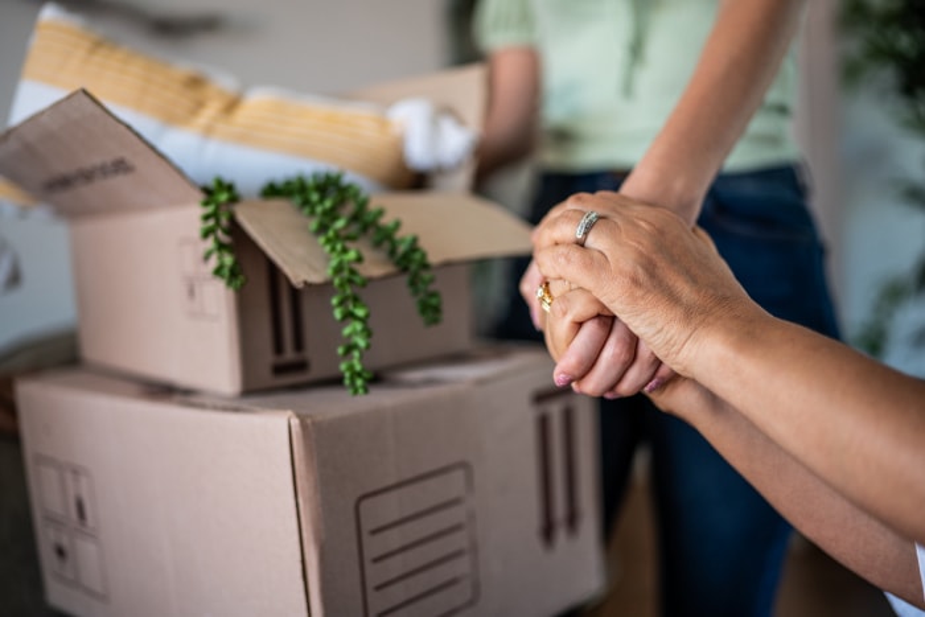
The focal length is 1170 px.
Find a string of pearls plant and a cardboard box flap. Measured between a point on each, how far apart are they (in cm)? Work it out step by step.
String of pearls plant: at (338, 241), depth ≈ 99.8 cm
Cardboard box flap: at (416, 216), depth ≈ 112.2 cm
Gap in the image plane ≈ 6.9 cm
Depth gap = 112.2 − 99.8 = 12.4 cm
Total distance = √(gap in the image plane² + depth gap²) = √(6.9² + 12.4²) = 14.2 cm
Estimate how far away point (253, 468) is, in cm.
95.4
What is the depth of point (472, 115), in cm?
127.8
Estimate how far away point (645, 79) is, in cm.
123.6
